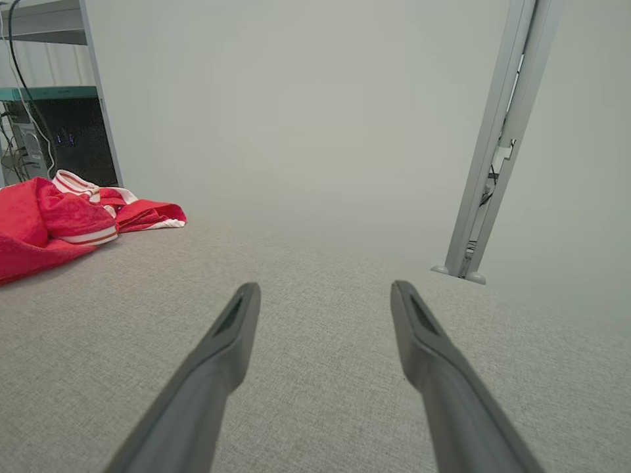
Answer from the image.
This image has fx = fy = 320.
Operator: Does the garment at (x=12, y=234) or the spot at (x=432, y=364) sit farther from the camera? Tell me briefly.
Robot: Looks like the garment at (x=12, y=234).
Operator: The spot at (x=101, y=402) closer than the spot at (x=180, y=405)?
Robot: no
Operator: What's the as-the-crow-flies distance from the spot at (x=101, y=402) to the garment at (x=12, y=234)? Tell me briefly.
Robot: Looks like 8.6 inches.
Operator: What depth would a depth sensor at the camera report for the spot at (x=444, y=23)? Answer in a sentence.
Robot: It's roughly 20.1 inches from the lens.
